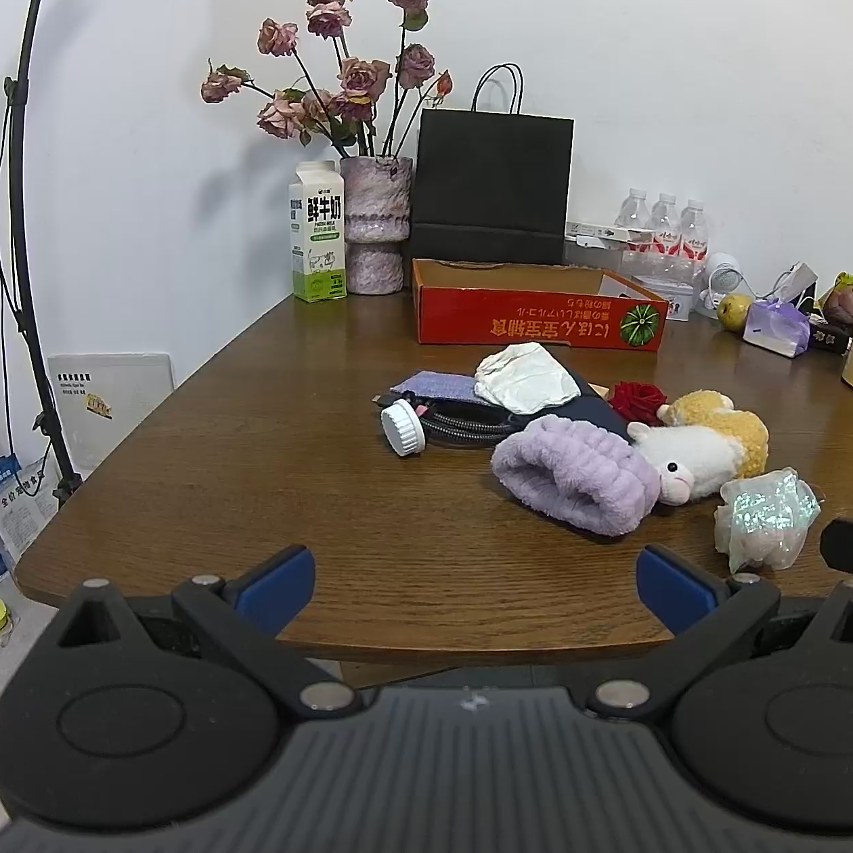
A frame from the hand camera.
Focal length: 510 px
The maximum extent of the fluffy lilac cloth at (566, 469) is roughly 98 mm.
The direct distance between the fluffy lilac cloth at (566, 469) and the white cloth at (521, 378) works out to 145 mm.
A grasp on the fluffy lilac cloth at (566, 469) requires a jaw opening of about 61 mm.
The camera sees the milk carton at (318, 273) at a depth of 764 mm.
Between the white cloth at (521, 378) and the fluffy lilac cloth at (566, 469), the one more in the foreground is the fluffy lilac cloth.
